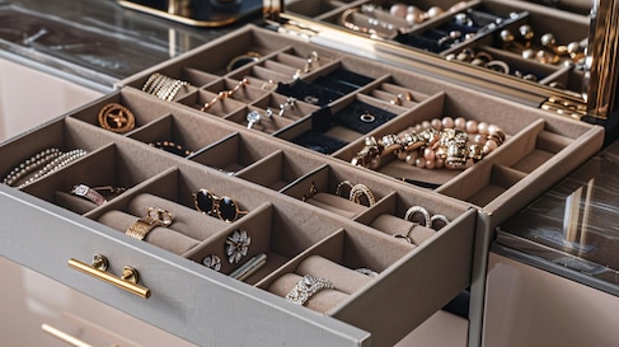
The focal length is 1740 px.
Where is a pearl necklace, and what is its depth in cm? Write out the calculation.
Location: (435, 144)
Edges: (352, 158), (505, 136)
Apparent span = √((505 - 352)² + (158 - 136)²) = 155 px
Real span ≈ 14.0 cm
Distance = focal length × real span / apparent span = 1740 × 14.0 / 155 = 157.2 cm
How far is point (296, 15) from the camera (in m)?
1.830
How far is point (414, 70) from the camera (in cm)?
171.7
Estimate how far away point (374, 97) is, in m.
1.669
